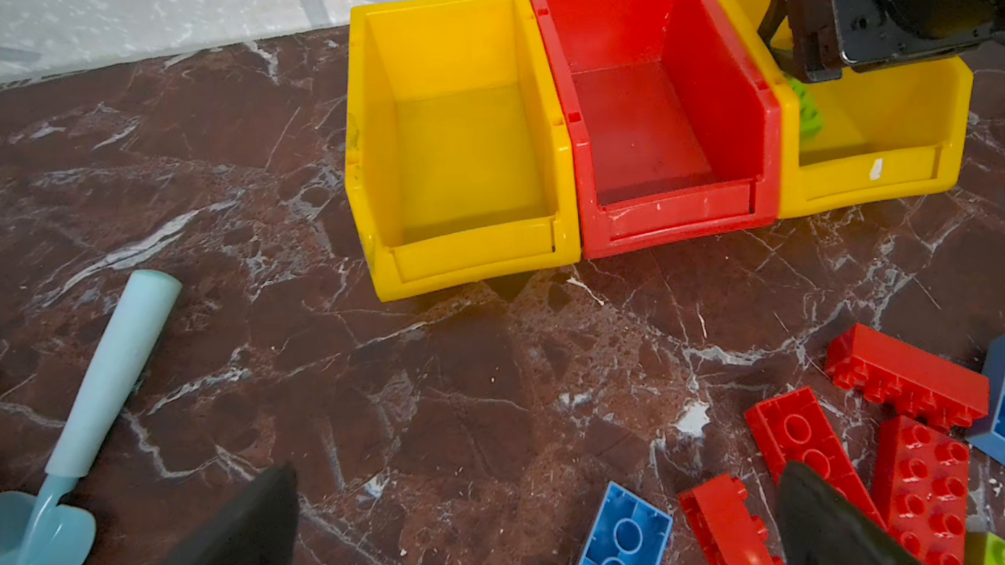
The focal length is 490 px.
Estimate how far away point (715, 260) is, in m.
0.315
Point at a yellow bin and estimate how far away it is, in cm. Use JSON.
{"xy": [458, 147], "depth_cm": 36.2}
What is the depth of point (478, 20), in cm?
34.1
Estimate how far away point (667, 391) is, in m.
0.275
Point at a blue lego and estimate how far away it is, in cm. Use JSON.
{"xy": [626, 541], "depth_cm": 22.5}
